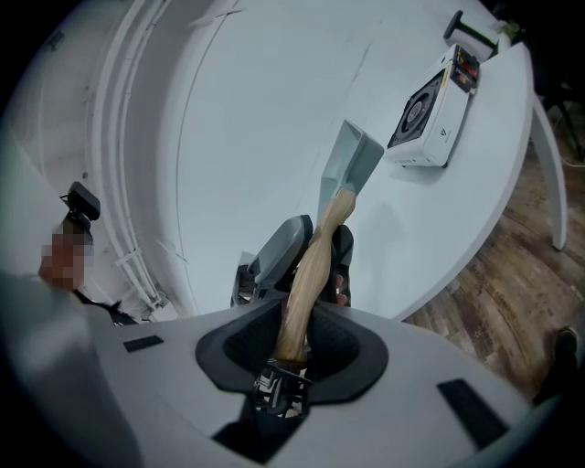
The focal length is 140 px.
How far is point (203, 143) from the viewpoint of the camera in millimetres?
754

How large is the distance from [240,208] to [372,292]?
34.06 inches

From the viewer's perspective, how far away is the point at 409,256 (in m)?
0.239

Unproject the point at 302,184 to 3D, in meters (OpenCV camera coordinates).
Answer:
(0.039, -0.273, 0.721)

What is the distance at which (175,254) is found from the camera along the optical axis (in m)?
1.421

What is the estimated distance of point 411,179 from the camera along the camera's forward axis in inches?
12.55

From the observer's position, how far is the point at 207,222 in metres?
1.027

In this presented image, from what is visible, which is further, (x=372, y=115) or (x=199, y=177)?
(x=199, y=177)

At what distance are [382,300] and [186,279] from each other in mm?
2185

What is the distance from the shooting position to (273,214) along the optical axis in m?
0.845

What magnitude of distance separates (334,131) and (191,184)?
1073mm

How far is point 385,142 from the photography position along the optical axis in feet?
1.674

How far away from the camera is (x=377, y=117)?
471mm

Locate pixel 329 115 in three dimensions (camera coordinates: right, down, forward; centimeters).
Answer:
(16.5, -57.0, 53.3)

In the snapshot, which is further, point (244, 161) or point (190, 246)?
point (190, 246)

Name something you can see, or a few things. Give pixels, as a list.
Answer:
- stove (430,110)
- pan (347,164)
- handle (315,265)

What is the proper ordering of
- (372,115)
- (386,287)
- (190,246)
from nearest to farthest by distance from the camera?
(386,287), (372,115), (190,246)

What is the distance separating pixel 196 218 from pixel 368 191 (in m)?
1.285
